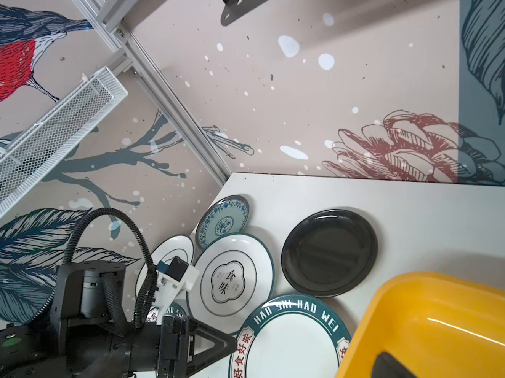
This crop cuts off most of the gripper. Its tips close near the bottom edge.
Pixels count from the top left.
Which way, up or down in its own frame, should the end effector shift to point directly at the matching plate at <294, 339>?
down
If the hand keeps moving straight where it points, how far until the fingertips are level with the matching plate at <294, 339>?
198 millimeters
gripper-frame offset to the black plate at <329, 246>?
right by 136 millimeters / down by 138 millimeters / forward by 298 millimeters
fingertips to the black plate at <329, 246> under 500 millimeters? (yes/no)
yes
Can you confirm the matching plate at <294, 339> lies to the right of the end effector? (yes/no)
yes
